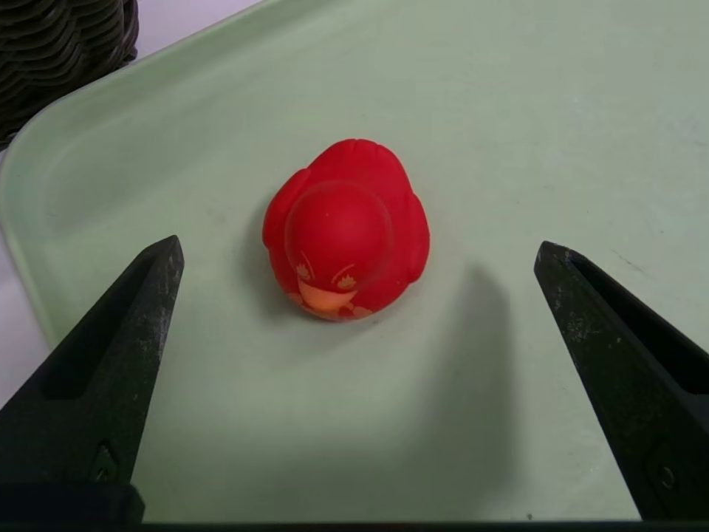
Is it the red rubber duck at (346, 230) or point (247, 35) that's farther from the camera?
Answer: point (247, 35)
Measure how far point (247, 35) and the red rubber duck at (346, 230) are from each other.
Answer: 4.2 inches
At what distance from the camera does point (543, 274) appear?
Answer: 4.8 inches
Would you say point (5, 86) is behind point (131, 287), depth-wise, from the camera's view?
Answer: yes
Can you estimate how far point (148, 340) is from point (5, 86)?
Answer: 4.0 inches
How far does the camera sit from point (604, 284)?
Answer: 4.1 inches
